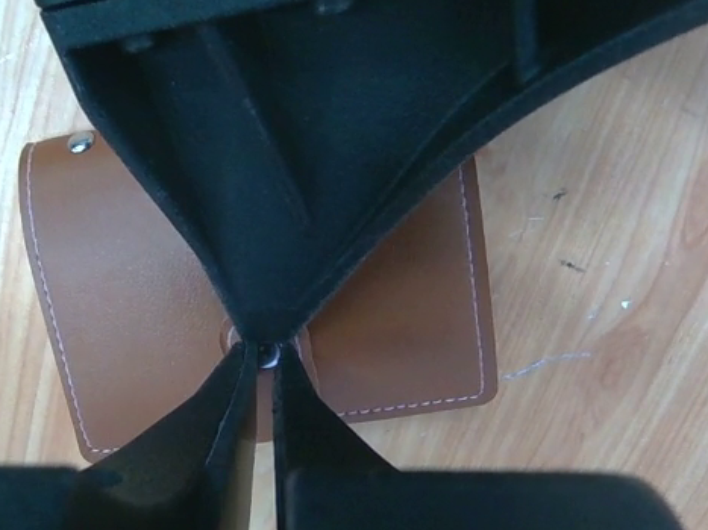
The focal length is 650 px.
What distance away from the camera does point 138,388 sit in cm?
15.4

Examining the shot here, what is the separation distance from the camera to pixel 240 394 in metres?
0.109

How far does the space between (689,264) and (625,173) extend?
29 mm

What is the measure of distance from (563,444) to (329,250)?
0.103m

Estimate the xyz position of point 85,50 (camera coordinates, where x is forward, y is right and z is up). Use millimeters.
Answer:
(88, -37, 30)

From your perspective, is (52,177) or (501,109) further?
(52,177)

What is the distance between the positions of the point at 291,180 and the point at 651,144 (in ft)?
0.322

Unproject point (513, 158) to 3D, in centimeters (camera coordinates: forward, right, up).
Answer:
(16.3, 3.8, 2.6)

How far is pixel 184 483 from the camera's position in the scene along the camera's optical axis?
69mm

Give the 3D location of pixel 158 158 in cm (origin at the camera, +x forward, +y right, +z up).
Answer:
(10.5, -3.2, 1.8)

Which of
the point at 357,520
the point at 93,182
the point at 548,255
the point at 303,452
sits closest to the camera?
the point at 357,520

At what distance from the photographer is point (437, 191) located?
143 millimetres

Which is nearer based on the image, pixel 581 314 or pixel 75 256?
pixel 75 256

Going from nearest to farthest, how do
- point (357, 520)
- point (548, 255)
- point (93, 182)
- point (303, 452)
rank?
point (357, 520) < point (303, 452) < point (93, 182) < point (548, 255)

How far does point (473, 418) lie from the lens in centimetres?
18.0

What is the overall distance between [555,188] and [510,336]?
0.040m

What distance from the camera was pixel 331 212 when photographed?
113mm

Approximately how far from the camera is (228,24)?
3.42 inches

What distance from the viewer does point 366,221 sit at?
0.112 meters

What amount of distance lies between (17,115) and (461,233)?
0.373 ft

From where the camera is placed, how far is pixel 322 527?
0.105 ft

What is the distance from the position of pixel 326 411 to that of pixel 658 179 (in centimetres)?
11.0

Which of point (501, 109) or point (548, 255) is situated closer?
point (501, 109)
